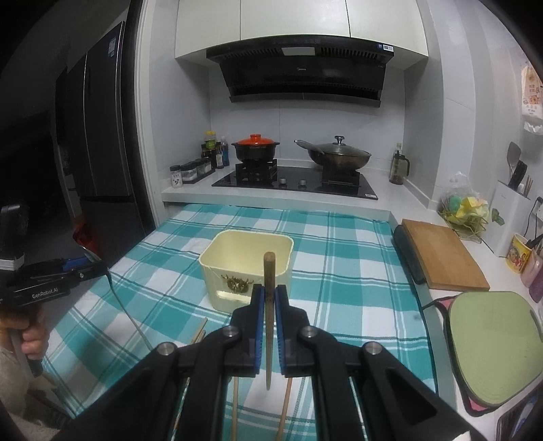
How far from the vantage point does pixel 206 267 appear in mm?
349

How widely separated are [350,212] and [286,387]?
63.8 centimetres

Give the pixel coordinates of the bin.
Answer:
(244, 268)

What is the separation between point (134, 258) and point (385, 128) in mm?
1402

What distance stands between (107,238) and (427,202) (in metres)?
1.94

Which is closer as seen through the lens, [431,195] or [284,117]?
[431,195]

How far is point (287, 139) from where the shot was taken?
1.21 meters

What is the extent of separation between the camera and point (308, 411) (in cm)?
22.6

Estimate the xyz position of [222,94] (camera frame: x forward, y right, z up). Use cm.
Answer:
(113.1, -30.5, 93.3)

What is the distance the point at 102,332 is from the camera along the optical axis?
0.32m

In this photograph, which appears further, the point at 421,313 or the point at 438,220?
the point at 438,220

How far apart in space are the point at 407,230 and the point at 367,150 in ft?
2.59

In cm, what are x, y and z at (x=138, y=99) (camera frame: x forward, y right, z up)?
(63.1, -56.3, 58.6)

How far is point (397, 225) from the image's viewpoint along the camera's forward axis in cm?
58.6

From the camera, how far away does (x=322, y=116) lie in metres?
1.07

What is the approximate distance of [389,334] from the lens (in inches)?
12.88

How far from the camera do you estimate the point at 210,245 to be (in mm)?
404

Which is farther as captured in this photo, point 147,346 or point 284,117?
point 284,117
